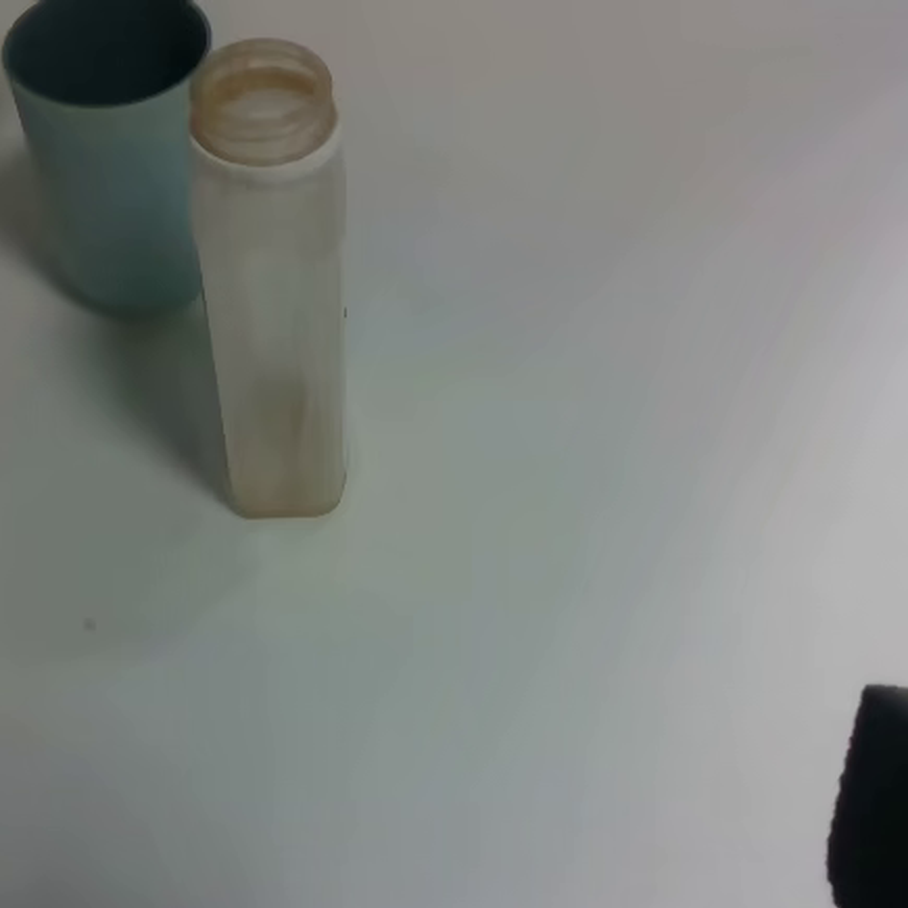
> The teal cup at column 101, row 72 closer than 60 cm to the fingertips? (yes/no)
yes
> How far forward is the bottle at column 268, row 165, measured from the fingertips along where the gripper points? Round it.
21 cm
